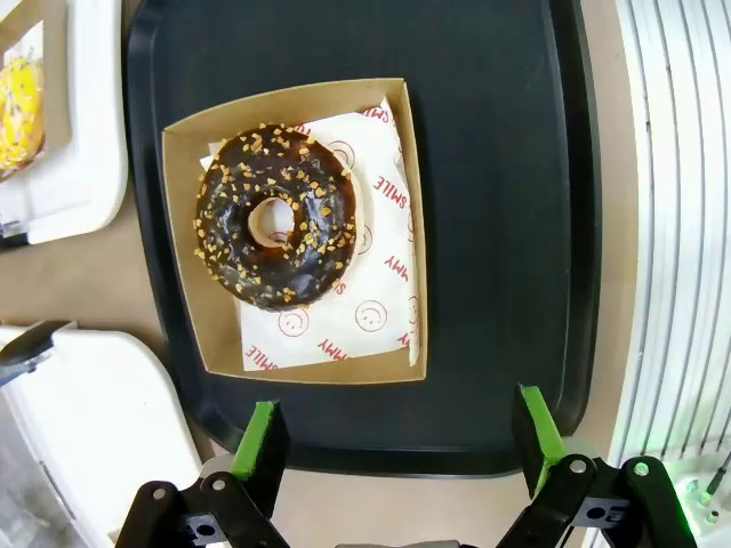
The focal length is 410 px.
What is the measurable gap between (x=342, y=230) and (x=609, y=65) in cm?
16.3

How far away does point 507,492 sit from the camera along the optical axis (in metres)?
0.25

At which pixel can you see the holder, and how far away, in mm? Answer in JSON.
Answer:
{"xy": [189, 263], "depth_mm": 215}

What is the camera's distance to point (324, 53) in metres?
0.20

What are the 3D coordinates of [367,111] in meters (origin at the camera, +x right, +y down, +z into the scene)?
(0.001, -0.083, 0.192)

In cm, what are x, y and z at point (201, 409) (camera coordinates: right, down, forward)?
(-11.9, 9.4, 27.6)

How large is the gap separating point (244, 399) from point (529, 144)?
0.24 meters

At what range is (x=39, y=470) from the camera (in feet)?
1.19

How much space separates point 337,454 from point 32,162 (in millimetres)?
320

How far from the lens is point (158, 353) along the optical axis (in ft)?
0.92

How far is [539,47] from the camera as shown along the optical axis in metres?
0.18

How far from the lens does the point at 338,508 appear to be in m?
0.29

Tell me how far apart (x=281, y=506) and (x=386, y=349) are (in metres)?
0.18

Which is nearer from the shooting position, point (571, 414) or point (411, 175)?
point (411, 175)

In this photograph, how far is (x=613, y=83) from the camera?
0.17 meters

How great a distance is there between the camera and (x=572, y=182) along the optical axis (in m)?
0.19

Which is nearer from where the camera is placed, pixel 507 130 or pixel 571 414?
pixel 507 130

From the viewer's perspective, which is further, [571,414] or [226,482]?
[571,414]
